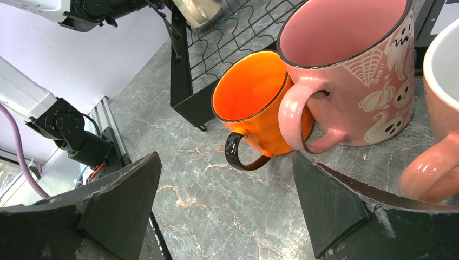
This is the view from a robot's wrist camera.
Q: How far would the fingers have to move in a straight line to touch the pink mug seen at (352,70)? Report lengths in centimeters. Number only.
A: 9.5
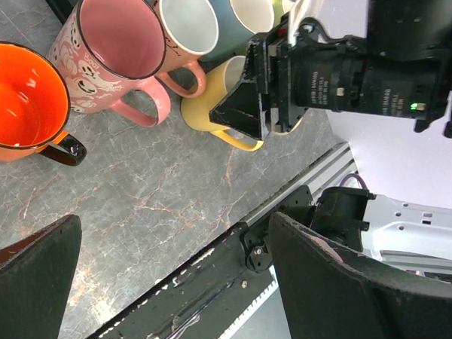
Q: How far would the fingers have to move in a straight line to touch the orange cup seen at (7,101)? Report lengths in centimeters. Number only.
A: 25.1
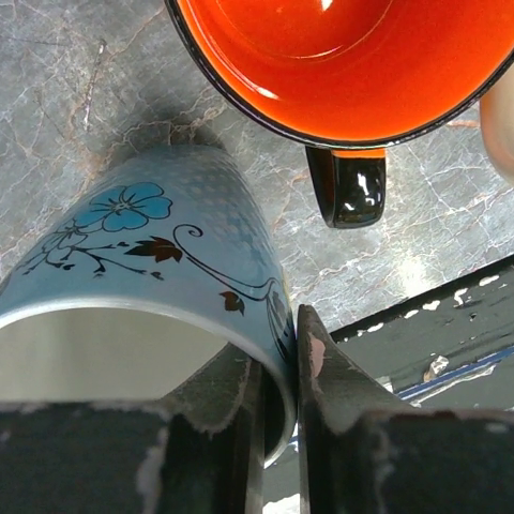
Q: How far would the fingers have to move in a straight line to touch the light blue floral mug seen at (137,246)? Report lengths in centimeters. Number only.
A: 5.9
